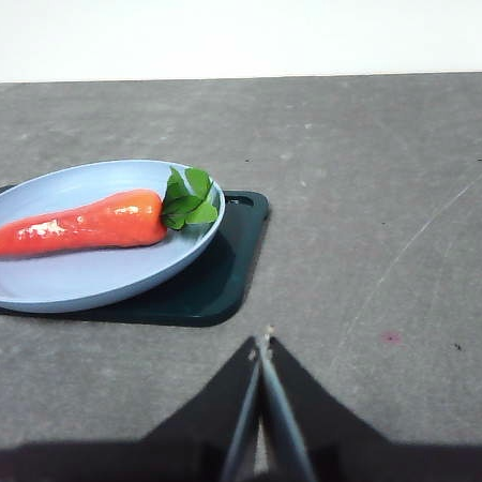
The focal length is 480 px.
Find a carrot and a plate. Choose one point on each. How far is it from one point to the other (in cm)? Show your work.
Carrot: at (127, 219), depth: about 34.0 cm
Plate: at (75, 281), depth: about 33.5 cm
Gap across the image: about 5.6 cm
Depth gap = 34.0 - 33.5 = 0.5 cm
Distance = sqrt(gap across the image^2 + depth gap^2) = sqrt(5.6^2 + 0.5^2) = 5.6 cm
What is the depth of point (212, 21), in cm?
68.7
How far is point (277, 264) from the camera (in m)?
0.349
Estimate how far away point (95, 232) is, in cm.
34.2
